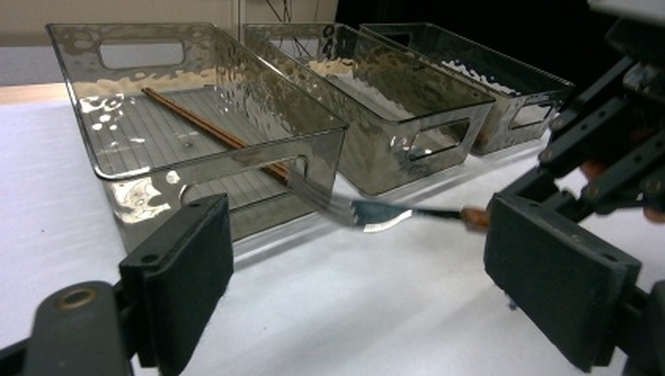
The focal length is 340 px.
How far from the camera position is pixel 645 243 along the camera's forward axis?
1.044ft

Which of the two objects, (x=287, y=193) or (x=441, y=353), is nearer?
(x=441, y=353)

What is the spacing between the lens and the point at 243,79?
1.170ft

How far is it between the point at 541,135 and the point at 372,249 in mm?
348

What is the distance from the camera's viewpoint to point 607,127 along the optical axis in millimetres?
182

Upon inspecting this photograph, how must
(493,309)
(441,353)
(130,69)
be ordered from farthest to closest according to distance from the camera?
(130,69) → (493,309) → (441,353)

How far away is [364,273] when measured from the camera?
0.776ft

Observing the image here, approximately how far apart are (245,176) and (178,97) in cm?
17.0

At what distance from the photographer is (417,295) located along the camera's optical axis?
0.752ft

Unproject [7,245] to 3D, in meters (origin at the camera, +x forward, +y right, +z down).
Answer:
(0.208, -0.200, 0.035)

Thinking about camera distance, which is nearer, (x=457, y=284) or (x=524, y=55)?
(x=457, y=284)

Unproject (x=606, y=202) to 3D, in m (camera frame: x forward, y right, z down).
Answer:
(0.163, 0.132, 0.007)

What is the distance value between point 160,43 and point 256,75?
0.427ft

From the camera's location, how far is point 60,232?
0.726 ft

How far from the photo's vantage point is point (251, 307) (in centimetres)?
20.2

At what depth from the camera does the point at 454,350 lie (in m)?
0.202

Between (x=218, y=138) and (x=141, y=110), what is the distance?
0.325 ft
